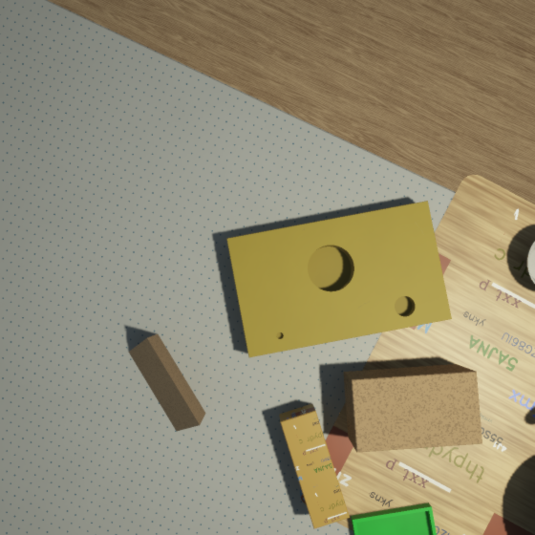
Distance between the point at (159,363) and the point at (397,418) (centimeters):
24.3 centimetres
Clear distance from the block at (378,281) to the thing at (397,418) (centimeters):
3.8 centimetres
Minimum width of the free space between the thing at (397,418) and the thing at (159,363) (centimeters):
15.3 centimetres
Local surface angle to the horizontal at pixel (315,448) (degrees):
0 degrees
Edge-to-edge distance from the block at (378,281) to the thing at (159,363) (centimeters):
7.4 centimetres
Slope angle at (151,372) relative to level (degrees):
57 degrees
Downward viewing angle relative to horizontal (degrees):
87 degrees
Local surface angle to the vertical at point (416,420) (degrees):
90 degrees
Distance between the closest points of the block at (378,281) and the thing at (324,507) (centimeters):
6.5 centimetres
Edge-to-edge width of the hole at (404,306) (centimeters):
2.2 centimetres
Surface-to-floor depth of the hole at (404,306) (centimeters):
1.2 centimetres
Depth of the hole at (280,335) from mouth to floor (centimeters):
0.5 centimetres
